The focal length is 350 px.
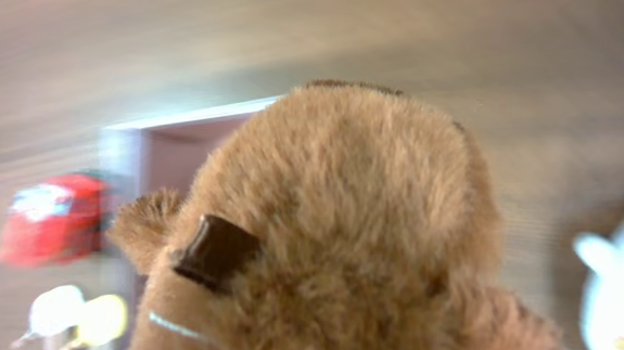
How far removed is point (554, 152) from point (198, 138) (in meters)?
0.32

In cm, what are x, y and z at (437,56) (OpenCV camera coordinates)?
(12.1, -11.4, 33.6)

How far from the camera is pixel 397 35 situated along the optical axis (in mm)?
351

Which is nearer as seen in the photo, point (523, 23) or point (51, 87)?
point (523, 23)

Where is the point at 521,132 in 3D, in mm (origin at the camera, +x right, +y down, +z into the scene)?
(183, -37, 306)

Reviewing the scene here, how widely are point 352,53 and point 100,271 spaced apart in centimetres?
39.1

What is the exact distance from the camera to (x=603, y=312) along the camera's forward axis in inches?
10.04

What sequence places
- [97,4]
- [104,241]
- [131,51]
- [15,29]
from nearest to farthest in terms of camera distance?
[104,241], [131,51], [97,4], [15,29]

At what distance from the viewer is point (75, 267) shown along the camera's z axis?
44.0 cm

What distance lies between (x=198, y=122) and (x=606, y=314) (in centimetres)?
35.0

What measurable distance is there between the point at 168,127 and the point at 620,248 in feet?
1.24

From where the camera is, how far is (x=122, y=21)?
0.47 metres

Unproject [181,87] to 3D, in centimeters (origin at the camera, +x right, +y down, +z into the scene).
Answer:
(-15.8, -10.7, 42.5)

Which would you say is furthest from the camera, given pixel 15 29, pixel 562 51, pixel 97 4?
pixel 15 29

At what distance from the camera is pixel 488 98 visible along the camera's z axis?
1.041 feet

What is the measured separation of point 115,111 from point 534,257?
0.49 m

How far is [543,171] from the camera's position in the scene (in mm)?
297

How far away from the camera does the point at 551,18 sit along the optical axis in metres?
0.31

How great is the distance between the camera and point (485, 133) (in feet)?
1.03

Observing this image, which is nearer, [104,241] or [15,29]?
[104,241]

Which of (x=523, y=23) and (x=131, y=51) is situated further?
(x=131, y=51)

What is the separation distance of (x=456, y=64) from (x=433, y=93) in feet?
0.11

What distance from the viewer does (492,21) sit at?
32.5 centimetres
